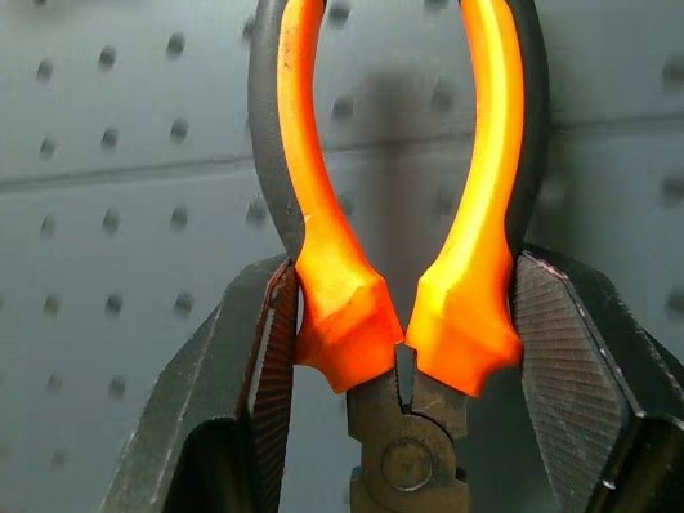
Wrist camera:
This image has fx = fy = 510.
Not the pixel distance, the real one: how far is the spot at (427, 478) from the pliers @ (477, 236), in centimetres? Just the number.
4.1
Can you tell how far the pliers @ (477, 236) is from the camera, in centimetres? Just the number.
8.2
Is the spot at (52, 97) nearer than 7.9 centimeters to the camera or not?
no
